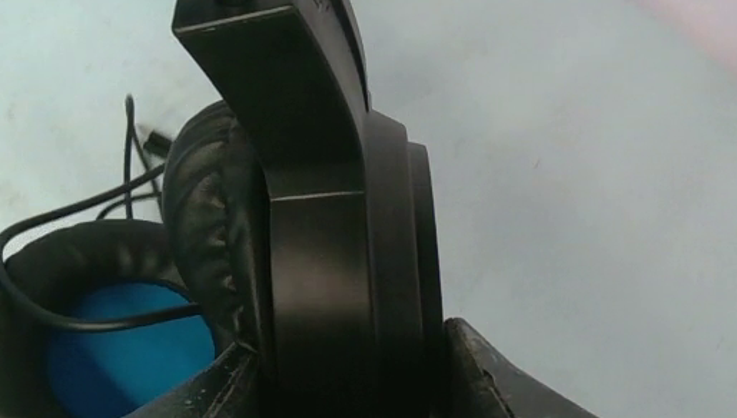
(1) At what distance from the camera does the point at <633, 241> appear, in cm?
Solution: 48.1 cm
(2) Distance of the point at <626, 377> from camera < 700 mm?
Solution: yep
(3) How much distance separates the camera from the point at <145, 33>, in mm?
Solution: 480 mm
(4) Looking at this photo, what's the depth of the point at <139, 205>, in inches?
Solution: 16.2 in
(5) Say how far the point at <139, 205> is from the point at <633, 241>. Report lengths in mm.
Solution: 368 mm
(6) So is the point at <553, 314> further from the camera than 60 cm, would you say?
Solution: nope
